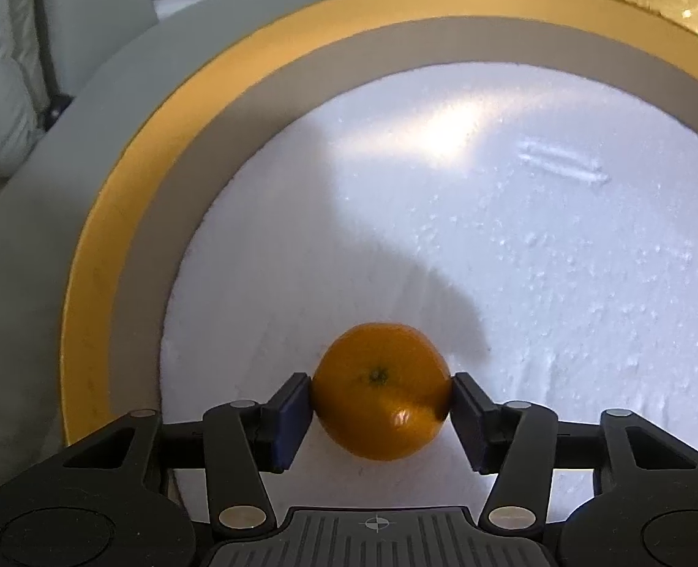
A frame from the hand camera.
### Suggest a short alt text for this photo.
Gripper holding an orange fruit over a white surface

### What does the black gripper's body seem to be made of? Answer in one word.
Plastic

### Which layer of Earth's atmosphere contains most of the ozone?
The stratosphere

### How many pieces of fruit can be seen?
There is one piece of fruit.

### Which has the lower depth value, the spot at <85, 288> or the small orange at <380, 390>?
The small orange.

